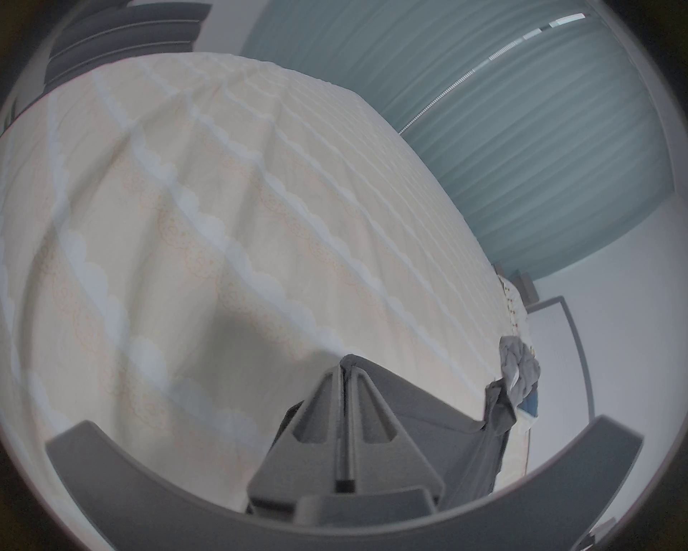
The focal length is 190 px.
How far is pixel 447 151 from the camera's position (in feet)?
3.326

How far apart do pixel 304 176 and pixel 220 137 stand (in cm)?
9.6

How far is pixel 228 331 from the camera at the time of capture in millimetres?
92

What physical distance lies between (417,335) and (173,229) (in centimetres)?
24.3

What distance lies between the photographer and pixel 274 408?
90 millimetres

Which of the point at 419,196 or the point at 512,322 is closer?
the point at 419,196

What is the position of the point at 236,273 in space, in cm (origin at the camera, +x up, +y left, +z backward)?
(0.1, 6.6, -10.7)

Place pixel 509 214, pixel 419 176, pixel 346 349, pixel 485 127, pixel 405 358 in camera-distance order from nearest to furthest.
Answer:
pixel 346 349, pixel 405 358, pixel 419 176, pixel 485 127, pixel 509 214

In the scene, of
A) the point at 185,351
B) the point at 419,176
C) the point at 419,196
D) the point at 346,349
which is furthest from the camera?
the point at 419,176

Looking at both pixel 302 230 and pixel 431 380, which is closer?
pixel 302 230

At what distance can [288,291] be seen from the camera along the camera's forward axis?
0.126m

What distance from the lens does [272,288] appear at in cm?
12.0

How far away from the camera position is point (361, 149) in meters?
0.330

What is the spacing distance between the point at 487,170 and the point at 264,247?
5.008 ft

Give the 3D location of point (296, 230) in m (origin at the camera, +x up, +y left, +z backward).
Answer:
(0.037, 0.039, -0.150)

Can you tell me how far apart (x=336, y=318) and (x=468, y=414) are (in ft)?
0.973

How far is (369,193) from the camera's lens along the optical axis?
262mm

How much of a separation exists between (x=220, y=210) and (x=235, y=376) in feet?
0.353

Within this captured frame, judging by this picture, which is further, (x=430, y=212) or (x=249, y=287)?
(x=430, y=212)

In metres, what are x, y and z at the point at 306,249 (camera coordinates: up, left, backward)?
(0.021, 0.030, -0.150)

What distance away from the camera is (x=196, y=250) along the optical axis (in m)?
0.094

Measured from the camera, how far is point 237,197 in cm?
12.3

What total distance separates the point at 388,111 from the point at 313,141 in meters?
1.233
